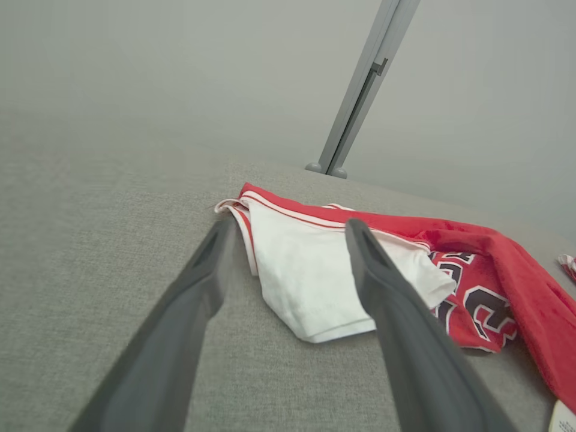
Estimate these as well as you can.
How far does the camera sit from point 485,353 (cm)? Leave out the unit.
22.7
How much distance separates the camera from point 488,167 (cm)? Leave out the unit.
72.3
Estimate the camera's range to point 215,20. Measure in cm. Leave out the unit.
52.6
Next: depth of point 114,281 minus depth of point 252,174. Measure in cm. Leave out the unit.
-15.8
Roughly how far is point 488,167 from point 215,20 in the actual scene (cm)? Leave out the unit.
71.6
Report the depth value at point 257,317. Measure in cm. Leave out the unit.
20.0
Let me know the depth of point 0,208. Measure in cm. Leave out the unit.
21.6
